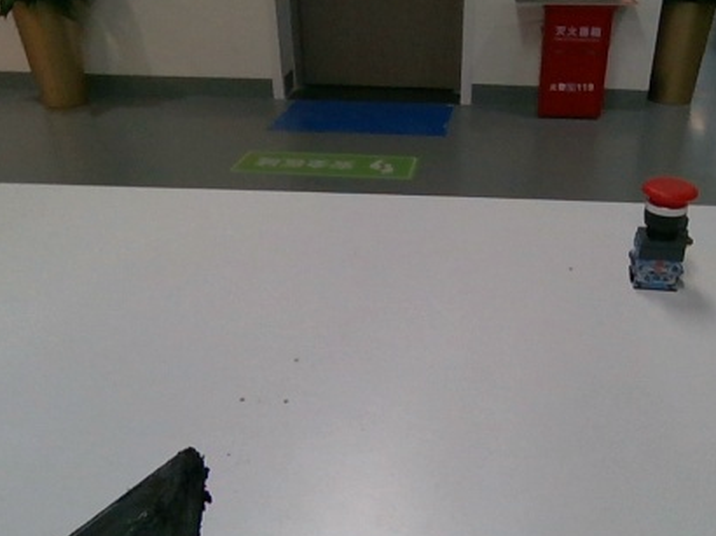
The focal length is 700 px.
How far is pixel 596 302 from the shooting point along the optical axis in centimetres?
47.1

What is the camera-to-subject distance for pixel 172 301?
0.501 metres

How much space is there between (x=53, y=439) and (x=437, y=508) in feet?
0.676

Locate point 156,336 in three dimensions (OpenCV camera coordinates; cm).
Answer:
(-12.9, 4.4, 45.9)

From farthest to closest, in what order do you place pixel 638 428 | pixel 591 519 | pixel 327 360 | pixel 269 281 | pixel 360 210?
pixel 360 210 → pixel 269 281 → pixel 327 360 → pixel 638 428 → pixel 591 519

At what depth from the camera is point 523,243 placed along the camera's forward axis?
556 mm

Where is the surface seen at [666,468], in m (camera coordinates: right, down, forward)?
(0.153, 0.100, 0.326)

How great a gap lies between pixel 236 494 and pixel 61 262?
0.309m

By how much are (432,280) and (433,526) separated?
0.233m

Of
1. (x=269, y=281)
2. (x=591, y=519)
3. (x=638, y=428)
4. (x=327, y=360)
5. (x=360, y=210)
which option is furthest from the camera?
(x=360, y=210)

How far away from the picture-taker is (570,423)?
1.184 feet

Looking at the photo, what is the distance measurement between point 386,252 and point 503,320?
5.19 inches

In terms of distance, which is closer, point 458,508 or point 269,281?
point 458,508

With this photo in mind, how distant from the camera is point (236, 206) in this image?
64.9 centimetres

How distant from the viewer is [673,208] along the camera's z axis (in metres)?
0.454

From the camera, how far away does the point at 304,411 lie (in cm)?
38.3

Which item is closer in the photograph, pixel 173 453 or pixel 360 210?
pixel 173 453

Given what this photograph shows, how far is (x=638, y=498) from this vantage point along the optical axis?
0.310 metres

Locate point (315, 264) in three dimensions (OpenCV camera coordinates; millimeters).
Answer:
(-32, -2, 541)

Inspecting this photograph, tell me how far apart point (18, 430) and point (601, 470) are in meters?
0.305

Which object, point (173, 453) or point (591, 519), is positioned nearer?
point (591, 519)

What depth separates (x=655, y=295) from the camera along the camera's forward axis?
1.556ft

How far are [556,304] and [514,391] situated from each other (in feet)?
0.346
